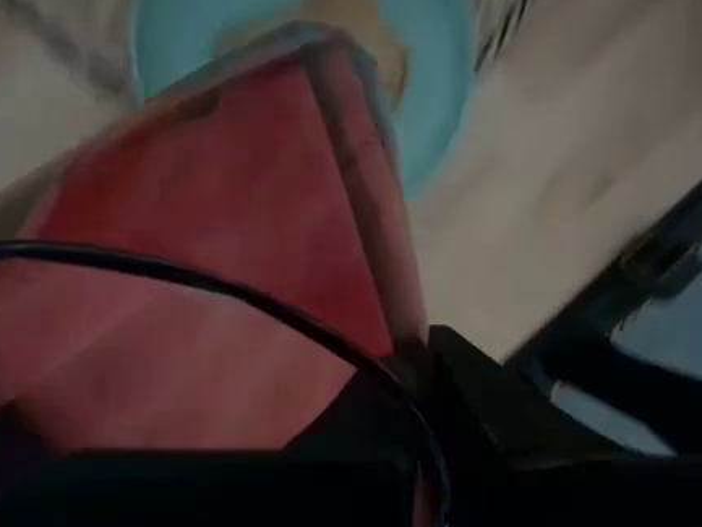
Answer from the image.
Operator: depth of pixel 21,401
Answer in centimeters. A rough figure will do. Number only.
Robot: 13
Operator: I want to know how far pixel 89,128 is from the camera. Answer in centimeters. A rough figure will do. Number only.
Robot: 32
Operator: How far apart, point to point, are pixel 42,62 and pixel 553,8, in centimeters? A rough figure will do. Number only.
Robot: 33
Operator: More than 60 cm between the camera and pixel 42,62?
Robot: nope
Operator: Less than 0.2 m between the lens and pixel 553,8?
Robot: nope
